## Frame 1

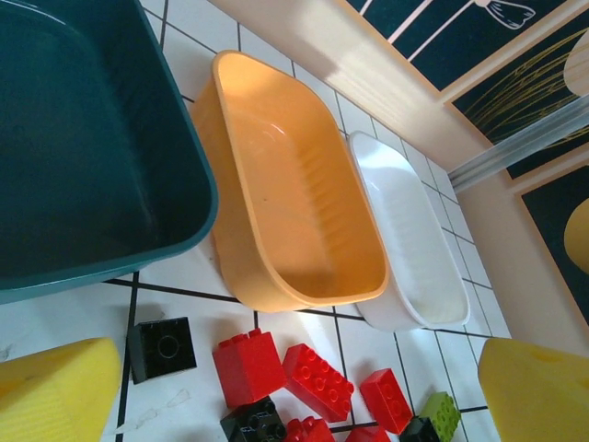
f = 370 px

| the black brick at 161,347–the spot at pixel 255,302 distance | 3.3 inches |
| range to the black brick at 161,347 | 8.4 inches |
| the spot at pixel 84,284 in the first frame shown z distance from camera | 7.9 inches |
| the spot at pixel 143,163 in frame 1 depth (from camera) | 10.8 inches |
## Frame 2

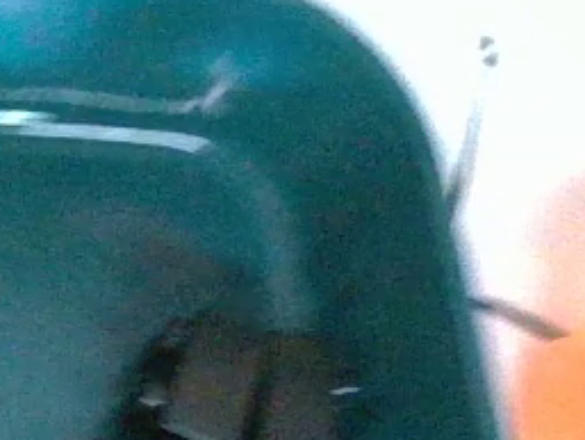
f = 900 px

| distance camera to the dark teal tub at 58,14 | 8.5 inches |
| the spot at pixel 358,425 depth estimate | 9.4 inches |
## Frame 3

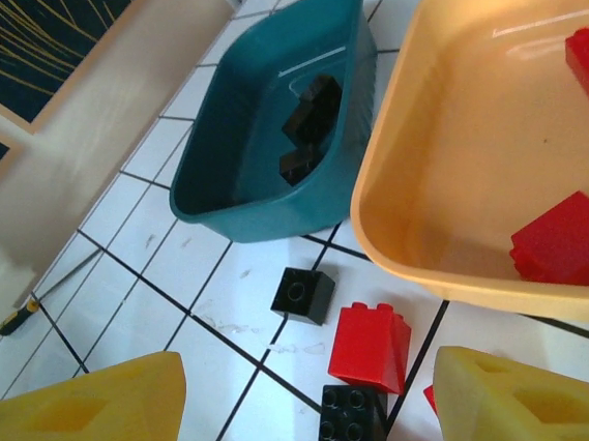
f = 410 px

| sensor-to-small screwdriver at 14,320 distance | 20.1 inches |
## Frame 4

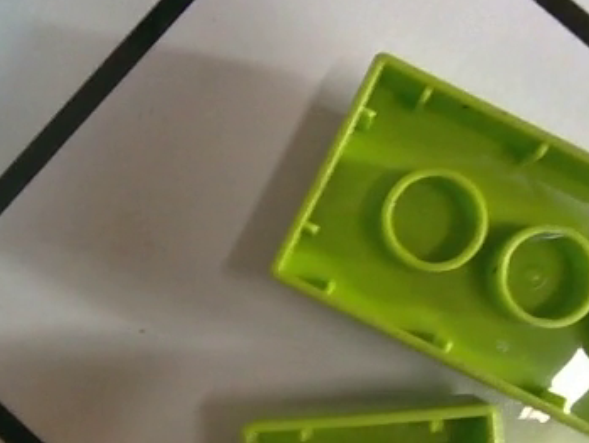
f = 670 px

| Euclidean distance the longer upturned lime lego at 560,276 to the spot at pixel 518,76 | 1.2 inches |
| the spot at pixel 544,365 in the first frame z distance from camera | 2.9 inches |
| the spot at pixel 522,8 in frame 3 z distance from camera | 11.4 inches |
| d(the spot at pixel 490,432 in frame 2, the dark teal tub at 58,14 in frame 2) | 5.5 inches |
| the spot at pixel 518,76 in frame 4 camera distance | 3.8 inches |
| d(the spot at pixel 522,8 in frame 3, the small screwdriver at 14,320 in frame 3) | 24.6 inches |
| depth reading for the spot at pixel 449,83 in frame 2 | 13.0 inches |
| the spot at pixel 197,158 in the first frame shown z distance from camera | 9.5 inches |
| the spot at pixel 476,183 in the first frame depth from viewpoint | 34.1 inches |
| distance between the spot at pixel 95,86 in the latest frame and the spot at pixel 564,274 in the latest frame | 2.8 inches |
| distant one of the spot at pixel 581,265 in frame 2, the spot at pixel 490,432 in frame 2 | The spot at pixel 581,265 in frame 2 |
